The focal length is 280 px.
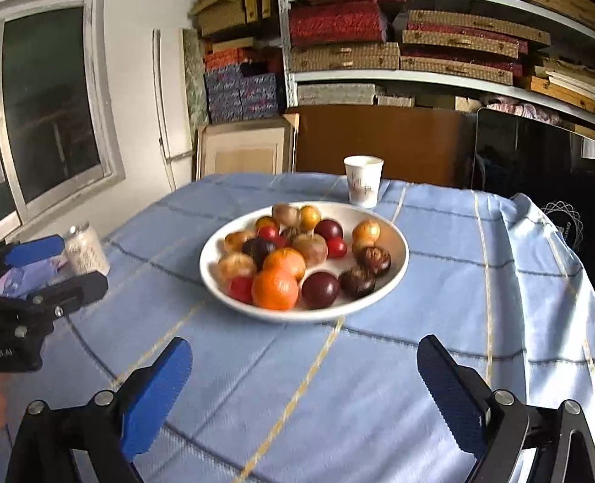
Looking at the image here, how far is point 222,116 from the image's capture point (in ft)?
5.304

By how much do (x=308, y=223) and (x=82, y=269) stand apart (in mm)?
365

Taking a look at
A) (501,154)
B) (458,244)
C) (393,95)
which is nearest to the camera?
(458,244)

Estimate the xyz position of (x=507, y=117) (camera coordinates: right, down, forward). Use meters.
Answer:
(0.846, -0.525, 0.830)

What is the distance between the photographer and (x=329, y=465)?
0.493 feet

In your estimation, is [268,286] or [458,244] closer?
[268,286]

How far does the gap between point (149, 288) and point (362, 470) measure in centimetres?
33.7

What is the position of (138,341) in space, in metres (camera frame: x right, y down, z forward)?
(-0.178, 0.108, 0.264)

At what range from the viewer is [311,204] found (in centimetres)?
45.3

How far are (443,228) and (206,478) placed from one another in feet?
1.524

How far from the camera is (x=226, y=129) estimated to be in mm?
1501

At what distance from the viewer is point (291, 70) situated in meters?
1.254

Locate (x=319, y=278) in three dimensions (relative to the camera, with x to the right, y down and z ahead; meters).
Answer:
(0.021, 0.036, 0.273)

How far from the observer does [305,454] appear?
0.524 feet

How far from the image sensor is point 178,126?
4.889 ft

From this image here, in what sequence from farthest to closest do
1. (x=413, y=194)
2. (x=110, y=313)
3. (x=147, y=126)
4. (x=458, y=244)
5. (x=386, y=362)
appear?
1. (x=147, y=126)
2. (x=413, y=194)
3. (x=458, y=244)
4. (x=110, y=313)
5. (x=386, y=362)

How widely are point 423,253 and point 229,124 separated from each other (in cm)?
144.1

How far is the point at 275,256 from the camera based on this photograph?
30.1 cm

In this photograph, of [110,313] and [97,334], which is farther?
[110,313]

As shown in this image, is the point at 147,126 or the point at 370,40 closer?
the point at 370,40

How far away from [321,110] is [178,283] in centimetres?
119.8

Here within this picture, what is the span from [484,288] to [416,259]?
10.1 cm

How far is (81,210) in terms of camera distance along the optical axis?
3.543 ft
